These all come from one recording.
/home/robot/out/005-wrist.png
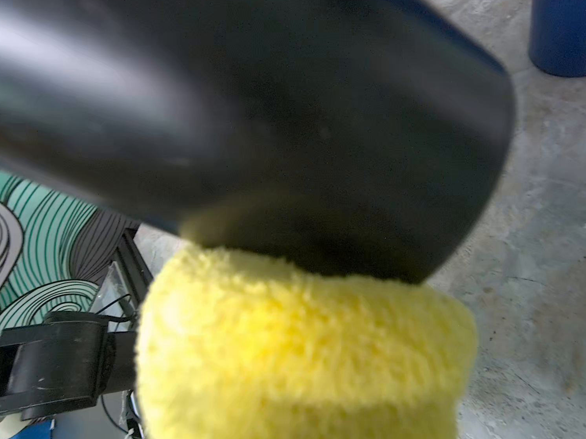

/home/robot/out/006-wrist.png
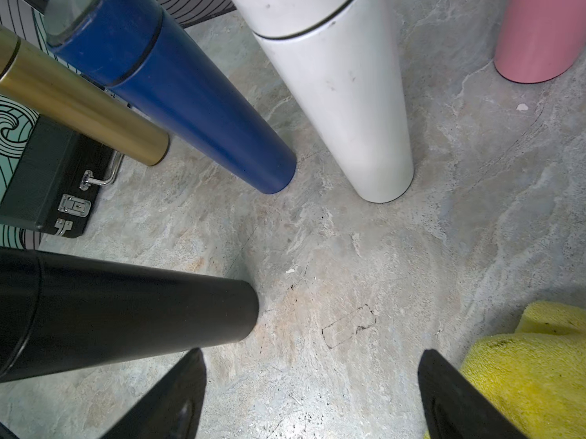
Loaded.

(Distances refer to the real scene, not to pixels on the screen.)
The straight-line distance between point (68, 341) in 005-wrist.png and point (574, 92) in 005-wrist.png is 47.1 cm.
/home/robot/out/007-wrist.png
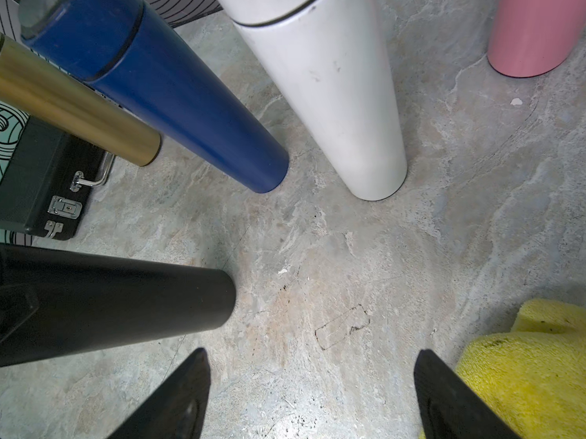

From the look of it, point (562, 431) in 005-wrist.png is 13.4 cm from the camera.
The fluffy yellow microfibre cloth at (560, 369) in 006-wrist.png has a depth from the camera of 14.8 cm.
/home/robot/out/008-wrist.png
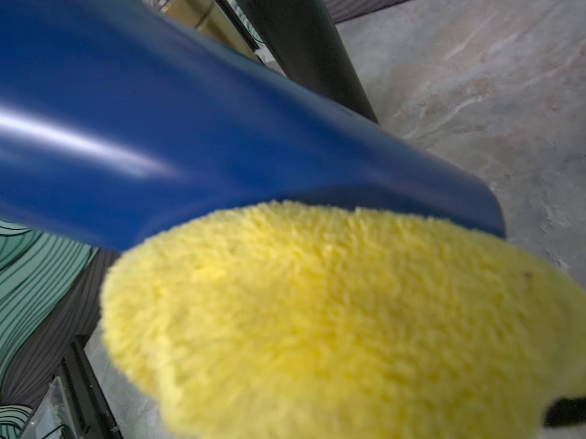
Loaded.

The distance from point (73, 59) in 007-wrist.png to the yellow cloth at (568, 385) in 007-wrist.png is 32.7 cm.
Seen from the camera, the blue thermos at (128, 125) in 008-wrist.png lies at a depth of 6.0 cm.
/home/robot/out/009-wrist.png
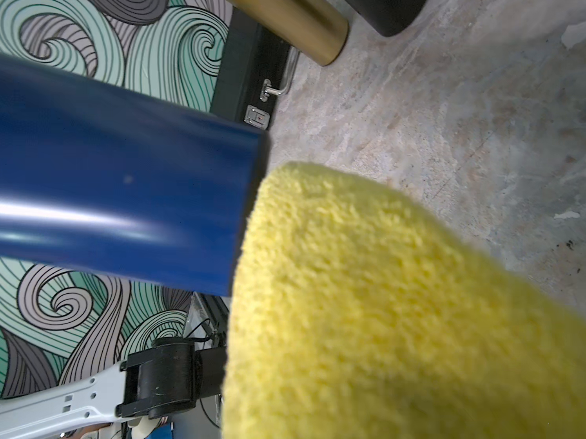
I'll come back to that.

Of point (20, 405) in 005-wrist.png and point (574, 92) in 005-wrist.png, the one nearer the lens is point (574, 92) in 005-wrist.png.
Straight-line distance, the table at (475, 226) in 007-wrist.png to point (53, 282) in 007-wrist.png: 30.2 cm.
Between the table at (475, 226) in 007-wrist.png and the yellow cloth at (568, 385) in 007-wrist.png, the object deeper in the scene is the table.
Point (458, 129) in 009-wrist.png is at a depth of 21.5 cm.
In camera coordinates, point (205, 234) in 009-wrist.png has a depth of 7.6 cm.
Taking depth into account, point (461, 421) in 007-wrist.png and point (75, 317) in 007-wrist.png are 19.8 cm apart.
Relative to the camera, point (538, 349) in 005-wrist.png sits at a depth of 14.7 cm.
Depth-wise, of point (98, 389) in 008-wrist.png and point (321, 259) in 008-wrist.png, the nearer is point (321, 259) in 008-wrist.png.
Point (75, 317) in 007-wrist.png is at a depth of 16.5 cm.
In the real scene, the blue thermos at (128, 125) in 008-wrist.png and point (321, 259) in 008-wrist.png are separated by 5.0 cm, point to point.
